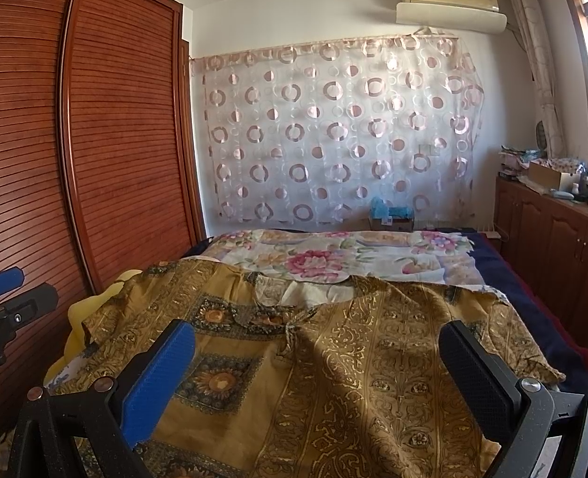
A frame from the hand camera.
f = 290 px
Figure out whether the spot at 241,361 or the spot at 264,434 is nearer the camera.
the spot at 264,434
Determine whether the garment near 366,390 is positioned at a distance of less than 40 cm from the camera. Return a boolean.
True
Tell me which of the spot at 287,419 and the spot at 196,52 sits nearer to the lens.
Should be the spot at 287,419.
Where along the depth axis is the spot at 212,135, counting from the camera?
Around 215.2 cm.
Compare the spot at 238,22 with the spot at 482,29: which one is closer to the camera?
It looks like the spot at 482,29 is nearer.
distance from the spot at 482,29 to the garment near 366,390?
Around 239.3 cm, point to point.
